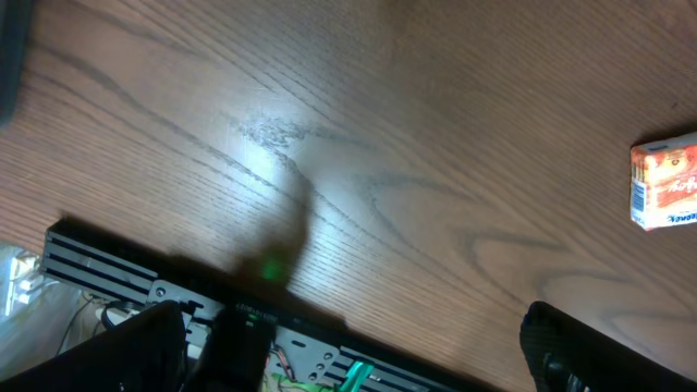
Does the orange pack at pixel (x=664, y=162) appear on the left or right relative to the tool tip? right
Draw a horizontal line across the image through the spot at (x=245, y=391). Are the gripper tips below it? no
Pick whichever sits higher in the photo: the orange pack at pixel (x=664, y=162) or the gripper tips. the orange pack at pixel (x=664, y=162)
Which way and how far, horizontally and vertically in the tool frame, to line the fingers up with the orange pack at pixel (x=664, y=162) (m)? 0.249 meters to the right; 0.025 meters down
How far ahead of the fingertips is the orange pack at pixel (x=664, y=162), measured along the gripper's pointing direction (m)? 0.190 meters
